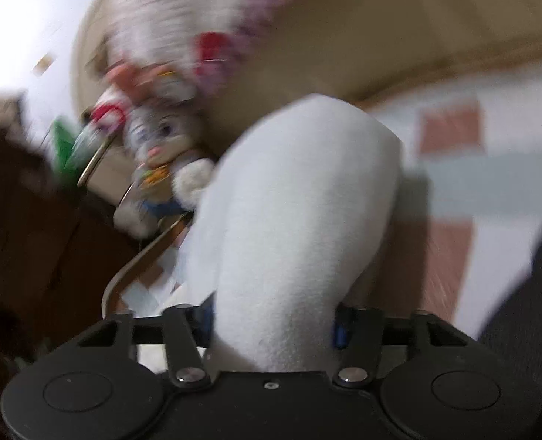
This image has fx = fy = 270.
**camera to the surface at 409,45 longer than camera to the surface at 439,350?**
Yes.

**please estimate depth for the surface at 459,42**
227mm.

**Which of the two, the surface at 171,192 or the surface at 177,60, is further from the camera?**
The surface at 171,192.

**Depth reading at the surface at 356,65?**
364mm.

